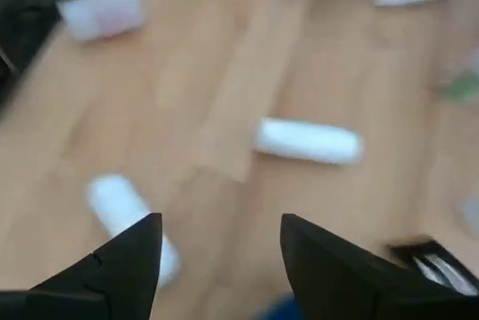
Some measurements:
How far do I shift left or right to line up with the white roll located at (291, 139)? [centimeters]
Right by 6.0 centimetres.
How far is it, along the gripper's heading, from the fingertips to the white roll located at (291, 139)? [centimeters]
13.7 centimetres.
